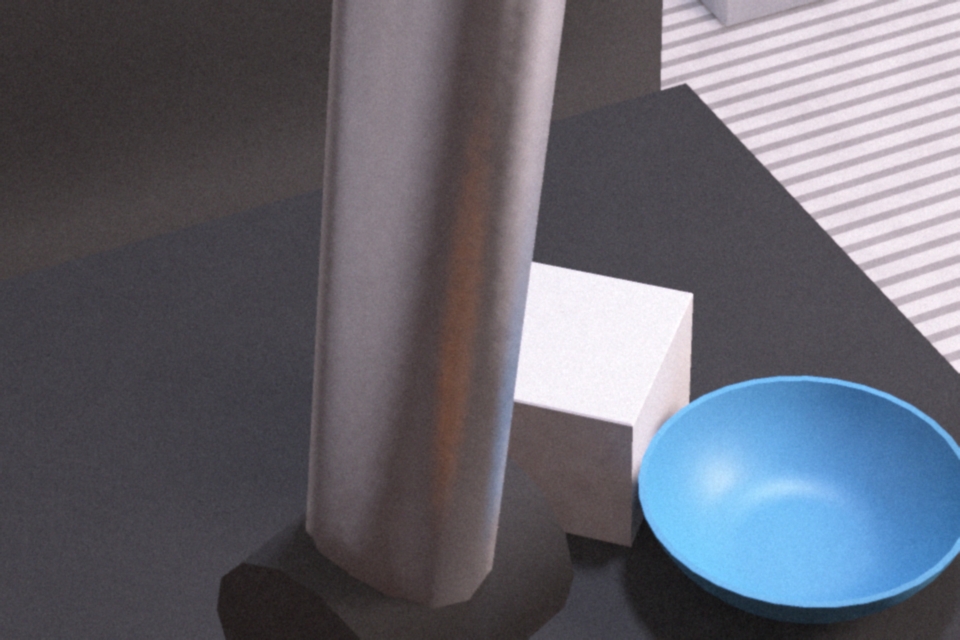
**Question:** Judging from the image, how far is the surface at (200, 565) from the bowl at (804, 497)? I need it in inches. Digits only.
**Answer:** 10.3

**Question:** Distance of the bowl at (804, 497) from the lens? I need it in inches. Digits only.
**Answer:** 44.4

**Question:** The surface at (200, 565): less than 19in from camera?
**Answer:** Nope

